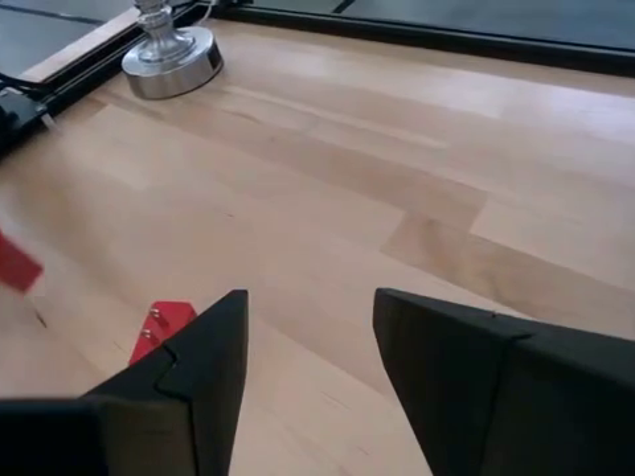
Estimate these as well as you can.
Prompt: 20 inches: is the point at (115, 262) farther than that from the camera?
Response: no

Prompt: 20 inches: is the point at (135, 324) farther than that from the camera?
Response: no

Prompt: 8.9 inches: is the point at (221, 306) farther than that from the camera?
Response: no

